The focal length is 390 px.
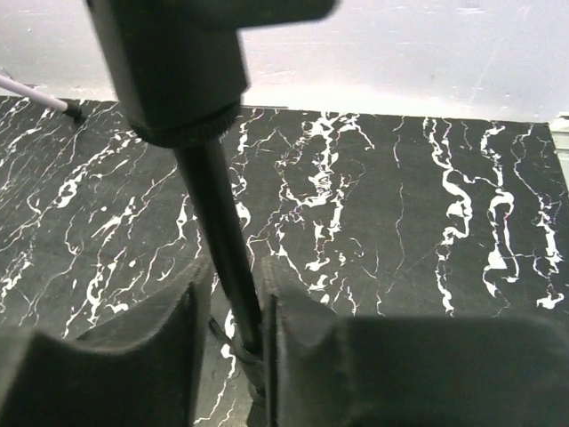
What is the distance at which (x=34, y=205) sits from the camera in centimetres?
43.5

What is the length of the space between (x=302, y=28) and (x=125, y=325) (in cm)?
44.6

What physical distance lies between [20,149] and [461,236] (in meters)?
0.557

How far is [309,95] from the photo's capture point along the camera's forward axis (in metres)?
0.511

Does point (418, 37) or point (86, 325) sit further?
point (418, 37)

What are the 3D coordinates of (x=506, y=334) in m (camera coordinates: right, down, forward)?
(0.019, 0.011, 0.035)

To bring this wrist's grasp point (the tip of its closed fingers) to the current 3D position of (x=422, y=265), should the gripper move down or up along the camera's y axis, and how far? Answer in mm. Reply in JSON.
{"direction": "down", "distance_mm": 28}

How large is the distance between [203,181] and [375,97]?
460 mm

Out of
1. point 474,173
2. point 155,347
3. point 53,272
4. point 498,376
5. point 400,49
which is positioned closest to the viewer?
point 498,376

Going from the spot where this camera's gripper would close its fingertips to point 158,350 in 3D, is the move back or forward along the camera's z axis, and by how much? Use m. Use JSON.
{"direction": "back", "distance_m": 0.079}

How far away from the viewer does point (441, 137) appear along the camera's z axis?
0.458m

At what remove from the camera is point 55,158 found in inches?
19.07

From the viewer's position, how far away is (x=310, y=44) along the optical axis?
0.463 metres

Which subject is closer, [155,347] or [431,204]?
[155,347]

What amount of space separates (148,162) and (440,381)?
18.80 inches

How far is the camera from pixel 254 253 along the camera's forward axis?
37.5 centimetres

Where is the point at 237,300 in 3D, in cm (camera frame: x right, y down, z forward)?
(-1.4, 2.6, 11.4)

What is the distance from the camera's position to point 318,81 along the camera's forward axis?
49.7cm

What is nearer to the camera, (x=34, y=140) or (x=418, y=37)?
(x=418, y=37)

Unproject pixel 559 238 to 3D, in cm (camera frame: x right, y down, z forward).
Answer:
(24.7, 2.3, 36.5)

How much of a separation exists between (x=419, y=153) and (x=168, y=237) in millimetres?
291

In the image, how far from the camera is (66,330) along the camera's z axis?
0.334 m

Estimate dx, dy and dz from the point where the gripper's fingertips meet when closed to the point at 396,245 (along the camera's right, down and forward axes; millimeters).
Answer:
(124, 11, 223)

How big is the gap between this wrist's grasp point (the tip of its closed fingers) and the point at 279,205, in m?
0.265

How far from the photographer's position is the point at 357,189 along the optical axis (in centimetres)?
41.7

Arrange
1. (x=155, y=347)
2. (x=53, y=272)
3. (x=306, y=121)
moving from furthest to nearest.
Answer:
(x=306, y=121)
(x=53, y=272)
(x=155, y=347)

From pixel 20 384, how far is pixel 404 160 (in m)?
0.441
